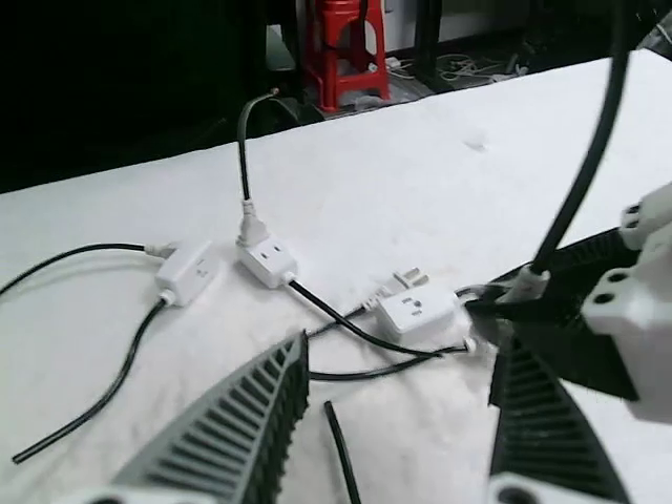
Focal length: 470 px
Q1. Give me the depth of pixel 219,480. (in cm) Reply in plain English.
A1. Pixel 219,480 lies at roughly 8.1cm from the camera.

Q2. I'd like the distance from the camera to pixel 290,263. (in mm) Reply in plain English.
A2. Measured from the camera, pixel 290,263 is 356mm away.

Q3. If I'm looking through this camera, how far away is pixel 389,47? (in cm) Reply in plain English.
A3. The distance from the camera to pixel 389,47 is 216.0cm.

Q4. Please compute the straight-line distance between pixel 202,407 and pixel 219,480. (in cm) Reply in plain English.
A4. Pixel 202,407 and pixel 219,480 are 1.7cm apart.

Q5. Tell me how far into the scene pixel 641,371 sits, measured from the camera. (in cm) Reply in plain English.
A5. In camera coordinates, pixel 641,371 has a depth of 12.7cm.

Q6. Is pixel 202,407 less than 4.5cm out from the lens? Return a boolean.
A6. False

